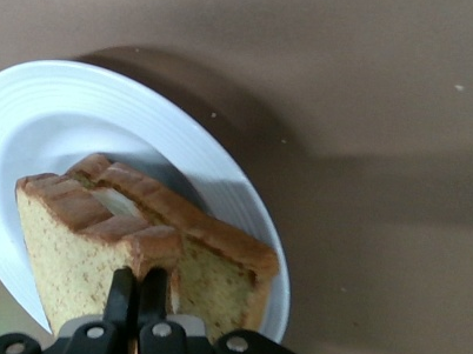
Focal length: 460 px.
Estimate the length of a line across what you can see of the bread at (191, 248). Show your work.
Actual span ≈ 12.0 cm
Edges: (90, 155), (262, 313)
Span in pixels = √((262 − 90)² + (313 − 155)²) = 234 px
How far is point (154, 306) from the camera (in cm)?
13.3
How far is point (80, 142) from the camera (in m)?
0.26
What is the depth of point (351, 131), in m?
0.20
